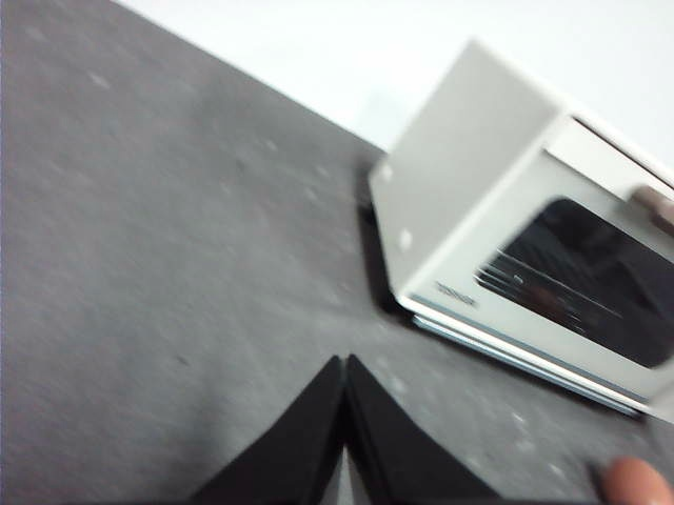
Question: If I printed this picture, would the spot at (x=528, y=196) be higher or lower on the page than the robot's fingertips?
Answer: The spot at (x=528, y=196) is higher in the picture.

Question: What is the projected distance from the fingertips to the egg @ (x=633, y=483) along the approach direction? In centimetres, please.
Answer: 16.9 centimetres ahead.

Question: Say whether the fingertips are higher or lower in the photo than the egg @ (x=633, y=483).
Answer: The fingertips are higher in the photo.

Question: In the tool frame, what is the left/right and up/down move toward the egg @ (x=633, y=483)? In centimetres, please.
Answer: Move the gripper 21.4 centimetres right and 21.6 centimetres down.

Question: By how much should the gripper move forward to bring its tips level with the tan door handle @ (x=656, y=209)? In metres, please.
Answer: About 0.183 metres.

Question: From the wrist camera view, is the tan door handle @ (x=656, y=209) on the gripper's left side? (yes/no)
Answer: No

